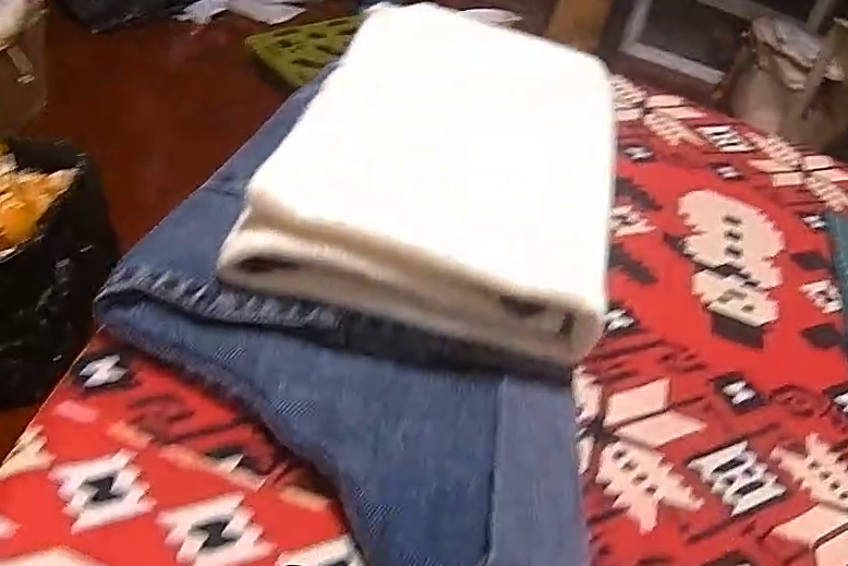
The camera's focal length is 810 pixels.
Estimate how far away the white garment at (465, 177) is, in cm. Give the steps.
Actual span ≈ 13.0 cm
Endpoints: (290, 134), (610, 213)
Apparent span = sqrt((610 - 290)^2 + (213 - 134)^2) = 330 px
Depth = focal length * actual span / apparent span = 810 * 13.0 / 330 = 31.9 cm
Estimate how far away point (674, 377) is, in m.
0.366
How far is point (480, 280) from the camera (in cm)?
28.4
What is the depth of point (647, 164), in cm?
50.0
